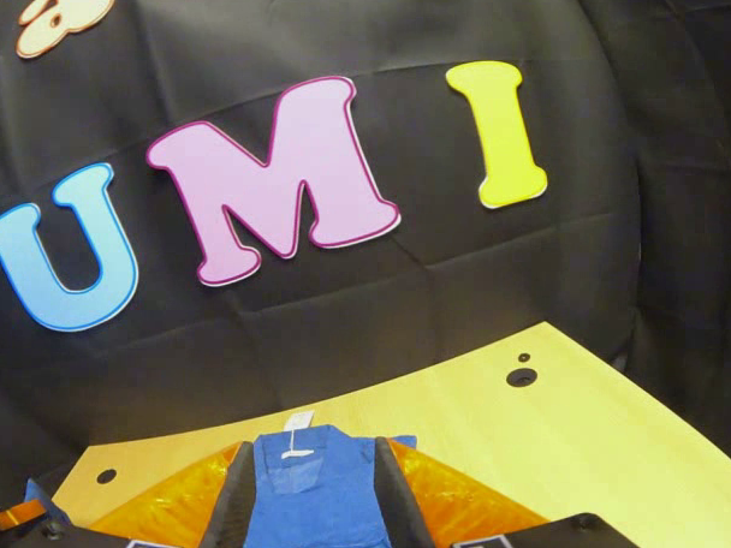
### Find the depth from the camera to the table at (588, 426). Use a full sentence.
The z-distance from the camera to the table at (588, 426) is 17.7 inches.

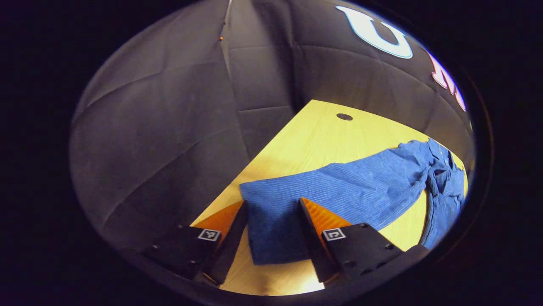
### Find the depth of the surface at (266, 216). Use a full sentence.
The z-distance from the camera to the surface at (266, 216) is 5.7 inches.

